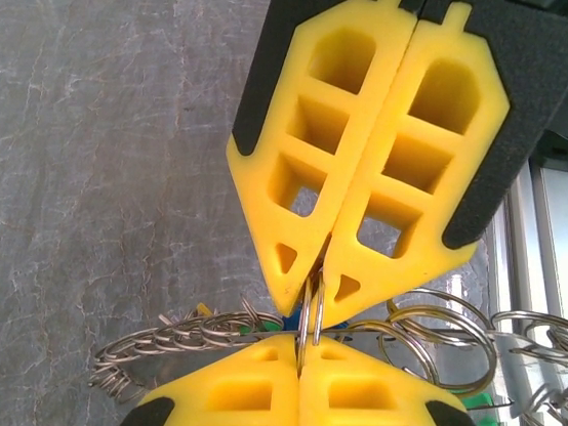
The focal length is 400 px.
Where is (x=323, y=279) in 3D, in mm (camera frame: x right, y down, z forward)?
(8, 13, 80)

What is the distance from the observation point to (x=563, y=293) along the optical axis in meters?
0.246

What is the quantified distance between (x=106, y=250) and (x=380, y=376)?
0.226 meters

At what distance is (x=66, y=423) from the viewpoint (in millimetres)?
209

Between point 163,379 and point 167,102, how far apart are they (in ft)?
0.678

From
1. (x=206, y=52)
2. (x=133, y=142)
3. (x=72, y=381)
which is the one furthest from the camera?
(x=206, y=52)

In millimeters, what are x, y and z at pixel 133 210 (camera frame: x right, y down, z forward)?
(-100, -2, 272)

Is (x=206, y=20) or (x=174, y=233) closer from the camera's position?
(x=174, y=233)

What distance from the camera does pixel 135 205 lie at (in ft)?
0.898

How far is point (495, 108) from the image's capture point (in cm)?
6.4

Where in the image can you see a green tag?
(487, 420)

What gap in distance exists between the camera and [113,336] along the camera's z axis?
231 millimetres

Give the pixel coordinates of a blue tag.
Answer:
(295, 320)

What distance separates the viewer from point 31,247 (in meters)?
0.257

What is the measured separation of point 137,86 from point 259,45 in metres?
0.289

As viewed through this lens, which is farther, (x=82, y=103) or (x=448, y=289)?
(x=82, y=103)

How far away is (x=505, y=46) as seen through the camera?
0.203ft

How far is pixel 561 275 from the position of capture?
0.251 meters

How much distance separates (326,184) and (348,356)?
34 millimetres
